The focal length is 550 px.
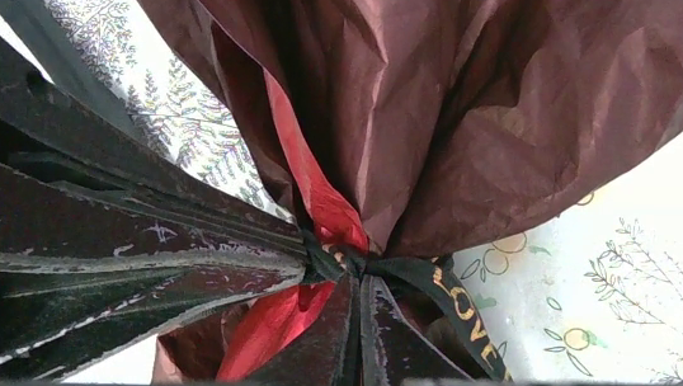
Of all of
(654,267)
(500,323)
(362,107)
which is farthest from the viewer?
(500,323)

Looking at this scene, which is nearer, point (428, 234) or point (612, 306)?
point (428, 234)

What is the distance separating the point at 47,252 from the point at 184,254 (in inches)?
1.23

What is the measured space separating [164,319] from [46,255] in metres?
0.06

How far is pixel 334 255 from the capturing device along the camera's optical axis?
0.487ft

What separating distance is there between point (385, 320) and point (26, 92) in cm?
8.0

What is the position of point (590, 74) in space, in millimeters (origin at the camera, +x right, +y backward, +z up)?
(60, -131, 29)

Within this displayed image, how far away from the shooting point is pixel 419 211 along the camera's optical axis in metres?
0.15

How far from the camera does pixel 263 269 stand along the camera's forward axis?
14.5 centimetres

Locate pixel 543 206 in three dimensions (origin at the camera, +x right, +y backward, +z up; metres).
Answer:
(0.052, -0.139, -0.003)

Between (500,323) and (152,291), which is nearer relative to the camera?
(152,291)

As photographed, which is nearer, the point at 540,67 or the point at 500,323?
the point at 540,67

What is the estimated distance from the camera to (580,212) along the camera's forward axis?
0.615 ft

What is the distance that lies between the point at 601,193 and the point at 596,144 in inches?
2.43

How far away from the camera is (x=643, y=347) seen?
181 mm

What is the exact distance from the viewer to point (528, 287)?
0.640ft

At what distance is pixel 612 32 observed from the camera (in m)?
0.13

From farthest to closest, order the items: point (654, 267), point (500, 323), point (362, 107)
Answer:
point (500, 323) > point (654, 267) > point (362, 107)

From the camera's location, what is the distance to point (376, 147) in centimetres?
13.4

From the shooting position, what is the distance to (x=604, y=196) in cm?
18.4

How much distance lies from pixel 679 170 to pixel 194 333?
17.2cm

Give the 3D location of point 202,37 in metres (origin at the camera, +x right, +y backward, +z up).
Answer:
(-0.042, -0.170, 0.047)

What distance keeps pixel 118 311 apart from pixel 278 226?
0.05 m
